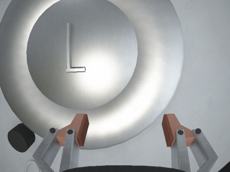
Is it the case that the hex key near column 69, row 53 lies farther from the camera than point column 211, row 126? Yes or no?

no

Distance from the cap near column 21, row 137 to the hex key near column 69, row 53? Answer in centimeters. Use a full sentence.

A string stretched from the hex key near column 69, row 53 to the cap near column 21, row 137 would measure 14.3 centimeters.

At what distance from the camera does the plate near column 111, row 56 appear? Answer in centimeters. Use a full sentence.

The range from the camera to the plate near column 111, row 56 is 17.1 centimeters.

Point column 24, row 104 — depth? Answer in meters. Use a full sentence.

Seen from the camera, point column 24, row 104 lies at a depth of 0.177 meters.

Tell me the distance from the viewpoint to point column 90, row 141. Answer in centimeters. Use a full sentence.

Relative to the camera, point column 90, row 141 sits at a depth of 18.3 centimeters.

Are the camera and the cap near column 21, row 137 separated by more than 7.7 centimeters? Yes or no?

yes

